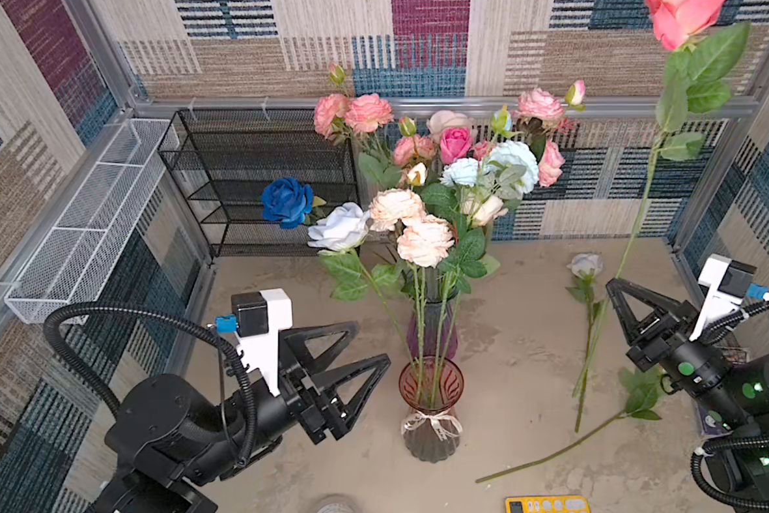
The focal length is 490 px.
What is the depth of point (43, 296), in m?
0.693
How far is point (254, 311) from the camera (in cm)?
42.5
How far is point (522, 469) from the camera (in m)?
0.885
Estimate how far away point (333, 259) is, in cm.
67.2
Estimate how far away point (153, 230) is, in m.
1.046
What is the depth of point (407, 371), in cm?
76.7
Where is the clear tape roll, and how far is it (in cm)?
(329, 504), 80.1 cm
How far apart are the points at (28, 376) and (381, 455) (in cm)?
55.0
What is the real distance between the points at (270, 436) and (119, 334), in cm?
61.7
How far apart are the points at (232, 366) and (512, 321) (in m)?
0.743
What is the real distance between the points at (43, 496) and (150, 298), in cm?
41.2
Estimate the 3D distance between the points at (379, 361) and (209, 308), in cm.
78.2
